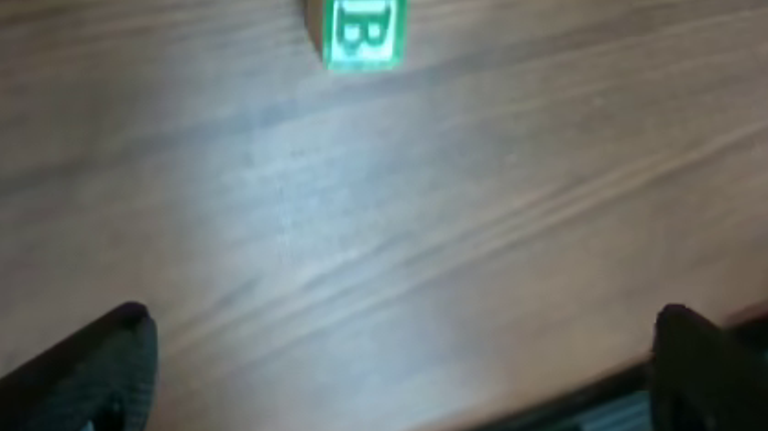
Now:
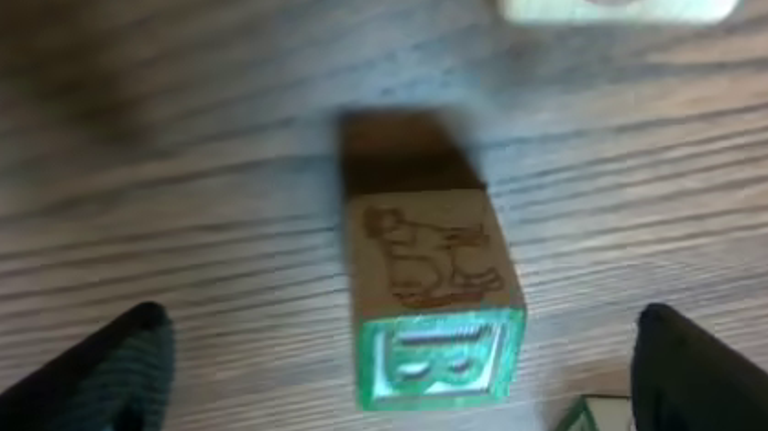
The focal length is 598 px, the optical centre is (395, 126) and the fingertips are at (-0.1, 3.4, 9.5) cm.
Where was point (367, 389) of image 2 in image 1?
[329, 53]
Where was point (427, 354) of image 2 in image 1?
[360, 27]
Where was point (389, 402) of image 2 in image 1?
[340, 65]
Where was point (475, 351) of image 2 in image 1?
[383, 26]
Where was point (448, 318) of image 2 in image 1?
out of view
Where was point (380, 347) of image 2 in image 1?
[336, 19]
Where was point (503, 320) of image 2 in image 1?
[395, 2]
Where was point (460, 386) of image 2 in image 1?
[377, 53]
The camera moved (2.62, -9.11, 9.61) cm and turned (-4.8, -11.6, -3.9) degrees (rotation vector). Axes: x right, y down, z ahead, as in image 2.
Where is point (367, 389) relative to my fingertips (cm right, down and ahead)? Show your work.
In image 1: (329, 53)
Lens distortion: small
With the camera's turn undone = (329, 53) rotated by (4.8, 11.6, 3.9) degrees = (457, 1)
Parallax in y = 1 - 389 = -388 px
Pixels from centre = 1 - 126 = -125 px
Depth = (focal length * move down - pixels from centre * move ahead) / parallax = (598 * (-9.11) - (-125) * 9.61) / (-388) = (-5447.78 - (-1201.25)) / (-388) = -4246.53 / (-388) = 10.9 cm
Right of the camera = (x - centre x) * depth / focal length = (367 - 395) * 10.9 / 598 = -0.5 cm
Down from the camera = (y - centre y) * depth / focal length = (389 - 126) * 10.9 / 598 = 4.8 cm
From the fingertips = (right, down, depth) - fingertips = (-0.5, 4.8, 10.9) - (-0.1, 3.4, 9.5) = (-0.4, 1.4, 1.4) cm
Between the fingers? no
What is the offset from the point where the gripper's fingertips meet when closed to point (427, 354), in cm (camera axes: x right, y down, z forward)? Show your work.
In image 1: (360, 27)
Lens distortion: small
With the camera's turn undone = (360, 27) rotated by (4.8, 11.6, 3.9) degrees = (491, -25)
Parallax in y = -25 - 354 = -379 px
Pixels from centre = -25 - 126 = -151 px
Depth = (focal length * move down - pixels from centre * move ahead) / parallax = (598 * (-9.11) - (-151) * 9.61) / (-379) = (-5447.78 - (-1451.11)) / (-379) = -3996.67 / (-379) = 10.5 cm
Right of the camera = (x - centre x) * depth / focal length = (427 - 395) * 10.5 / 598 = 0.6 cm
Down from the camera = (y - centre y) * depth / focal length = (354 - 126) * 10.5 / 598 = 4.0 cm
From the fingertips = (right, down, depth) - fingertips = (0.6, 4.0, 10.5) - (-0.1, 3.4, 9.5) = (0.7, 0.6, 1.0) cm
Between the fingers? maybe
